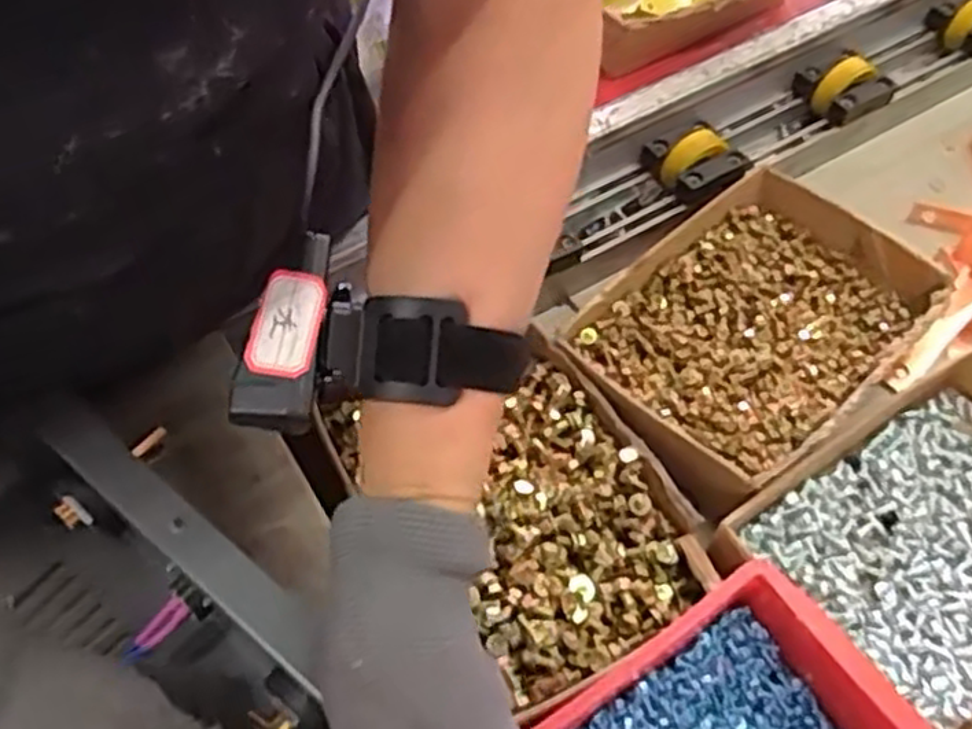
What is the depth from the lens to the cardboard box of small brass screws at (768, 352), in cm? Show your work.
Edges: (653, 455), (904, 242)
Real size across the view ≈ 20.7 cm
Size in the image = √((904 − 653)² + (455 − 242)²) = 329 px
Focal length ≈ 870 px
Depth = focal length × real size ÷ size in the image = 870 × 20.7 ÷ 329 = 54.7 cm
